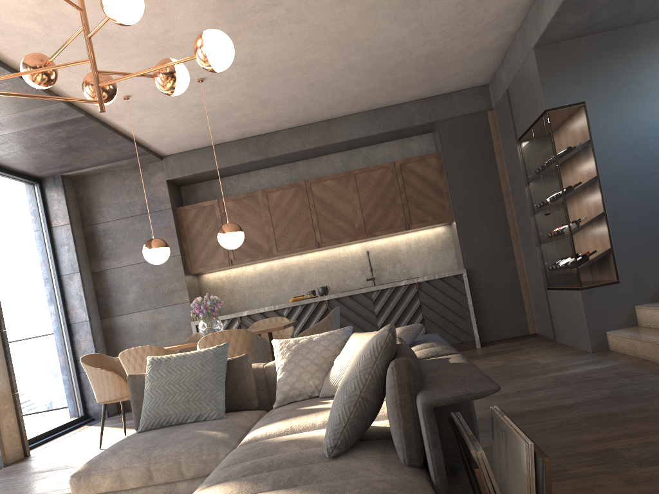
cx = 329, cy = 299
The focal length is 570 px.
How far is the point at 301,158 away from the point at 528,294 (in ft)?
10.8

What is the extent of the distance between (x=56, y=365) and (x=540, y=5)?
6130 millimetres

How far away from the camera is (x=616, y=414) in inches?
122

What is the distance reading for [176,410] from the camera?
10.5 feet

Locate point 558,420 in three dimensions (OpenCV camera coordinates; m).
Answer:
(1.29, 0.69, 3.20)

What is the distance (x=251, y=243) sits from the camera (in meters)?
7.18

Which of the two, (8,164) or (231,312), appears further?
(231,312)

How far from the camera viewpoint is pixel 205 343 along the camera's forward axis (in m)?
4.25

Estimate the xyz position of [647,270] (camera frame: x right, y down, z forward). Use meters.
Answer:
(2.79, -0.25, 4.98)

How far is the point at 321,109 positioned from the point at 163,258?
2.69m

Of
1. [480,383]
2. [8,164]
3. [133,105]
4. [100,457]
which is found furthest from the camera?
[8,164]

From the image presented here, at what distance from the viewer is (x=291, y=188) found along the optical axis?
7.12 m

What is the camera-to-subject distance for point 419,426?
1.84 metres

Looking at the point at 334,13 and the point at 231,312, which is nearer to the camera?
the point at 334,13

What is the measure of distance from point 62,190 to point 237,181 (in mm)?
2139

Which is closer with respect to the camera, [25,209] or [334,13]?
[334,13]

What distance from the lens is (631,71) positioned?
16.3 feet

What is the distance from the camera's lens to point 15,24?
369cm

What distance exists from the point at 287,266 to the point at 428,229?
1.89 meters

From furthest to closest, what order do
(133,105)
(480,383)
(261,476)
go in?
(133,105), (261,476), (480,383)

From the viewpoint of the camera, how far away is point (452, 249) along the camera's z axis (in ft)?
23.9

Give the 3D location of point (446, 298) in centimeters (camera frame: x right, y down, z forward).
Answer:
(139, 0, 675)

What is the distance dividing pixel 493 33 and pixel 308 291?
3.56 metres
